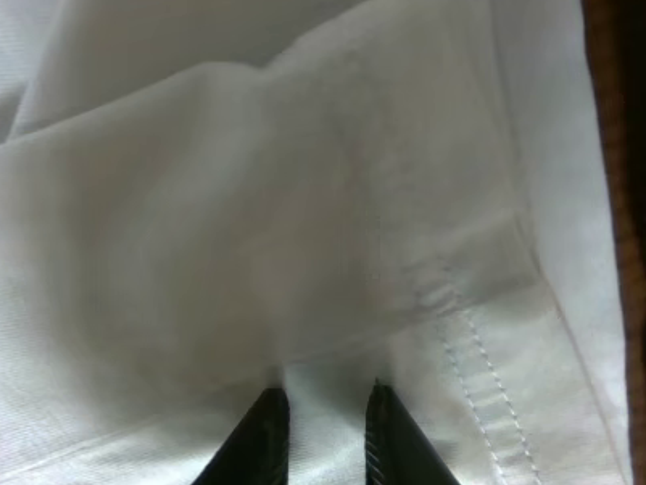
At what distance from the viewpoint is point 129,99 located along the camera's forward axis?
79 mm

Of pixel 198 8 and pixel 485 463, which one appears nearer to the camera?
pixel 198 8

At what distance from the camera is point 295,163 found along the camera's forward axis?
8.3cm

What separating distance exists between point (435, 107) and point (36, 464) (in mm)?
95

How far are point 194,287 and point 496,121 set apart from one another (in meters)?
0.057

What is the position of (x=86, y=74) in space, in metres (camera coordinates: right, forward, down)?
(-0.035, 0.078, -0.025)

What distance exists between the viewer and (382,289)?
89mm

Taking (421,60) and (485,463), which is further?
(485,463)

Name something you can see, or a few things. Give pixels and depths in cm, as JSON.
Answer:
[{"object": "stitched hem", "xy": [479, 355], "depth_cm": 9.3}]

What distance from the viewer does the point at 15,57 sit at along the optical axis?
77 mm

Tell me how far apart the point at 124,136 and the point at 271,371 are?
47 millimetres

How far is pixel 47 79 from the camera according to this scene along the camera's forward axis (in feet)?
0.256

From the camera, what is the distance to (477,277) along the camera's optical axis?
0.294 ft

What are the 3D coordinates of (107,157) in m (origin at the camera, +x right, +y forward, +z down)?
(-0.034, 0.082, -0.013)

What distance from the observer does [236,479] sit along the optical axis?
63 millimetres

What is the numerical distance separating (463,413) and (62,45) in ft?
0.298

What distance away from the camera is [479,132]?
8.3 centimetres
